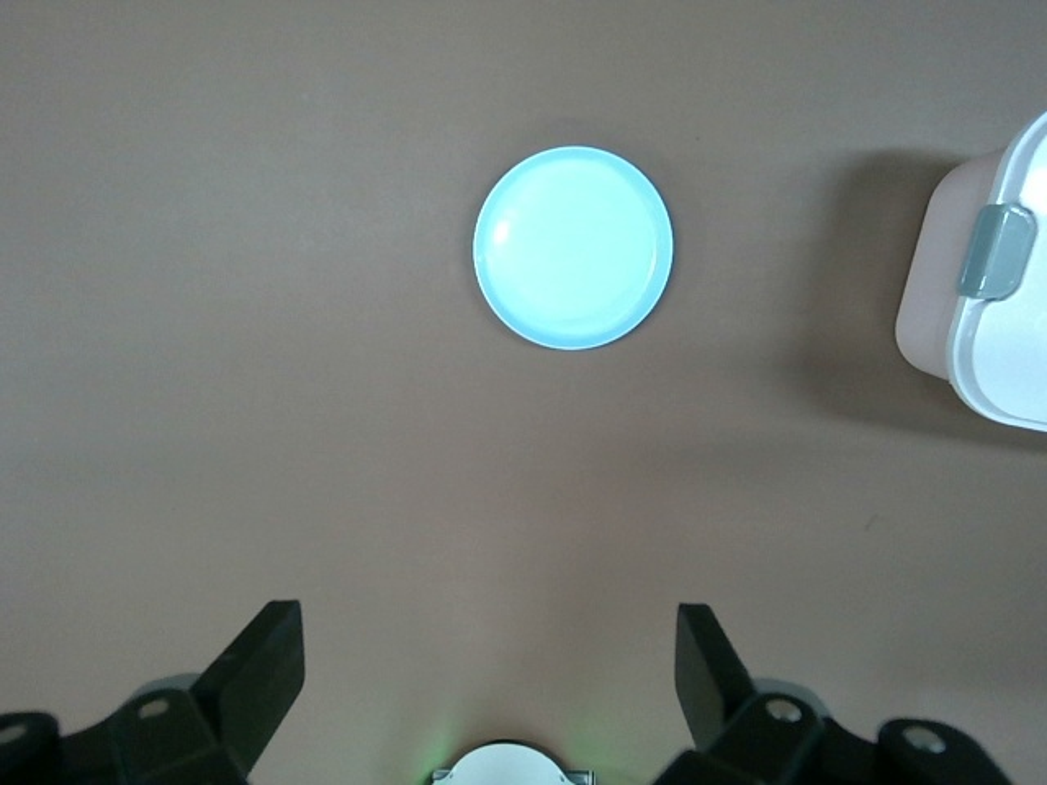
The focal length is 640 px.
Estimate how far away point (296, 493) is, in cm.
67.0
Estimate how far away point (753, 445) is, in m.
0.639
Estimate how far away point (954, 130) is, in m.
0.571
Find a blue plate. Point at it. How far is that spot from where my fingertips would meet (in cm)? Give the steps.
Where the fingertips would meet: at (488, 639), depth ≈ 16.4 cm
Blue plate: at (573, 244), depth ≈ 60.2 cm
Forward = object depth − fingertip depth = 60.2 − 16.4 = 43.8 cm
Right of the fingertips ≈ 5.3 cm
Down from the fingertips ≈ -20.9 cm
Straight-line distance = √(forward² + right² + down²) = √(43.8² + 5.3² + (-20.9)²) = 48.8 cm
